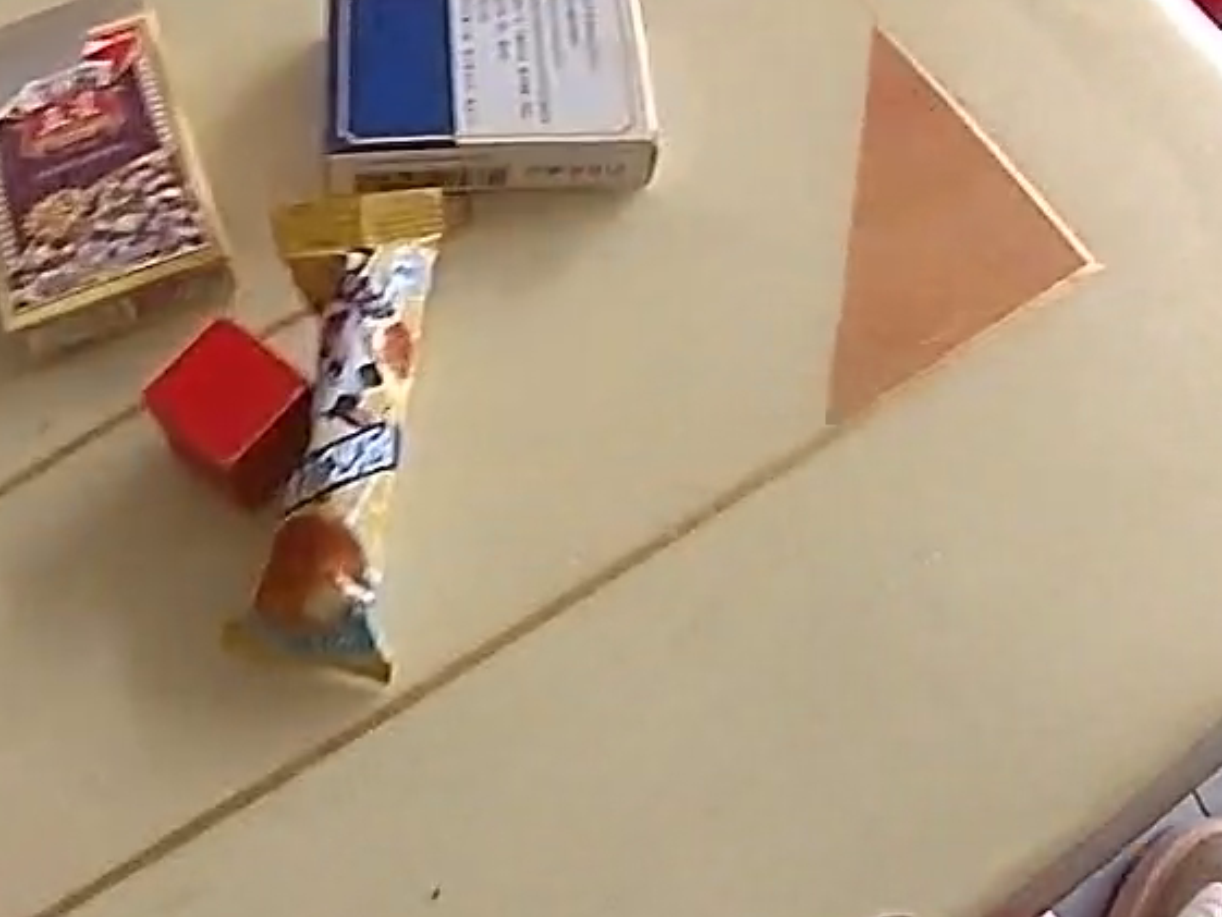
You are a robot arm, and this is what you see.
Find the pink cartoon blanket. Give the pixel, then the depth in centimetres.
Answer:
Not found.
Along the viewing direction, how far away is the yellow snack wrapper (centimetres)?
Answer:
29.6 cm.
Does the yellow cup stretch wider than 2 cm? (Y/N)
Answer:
Not found.
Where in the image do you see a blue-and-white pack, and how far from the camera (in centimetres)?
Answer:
(489,75), 33.5 cm
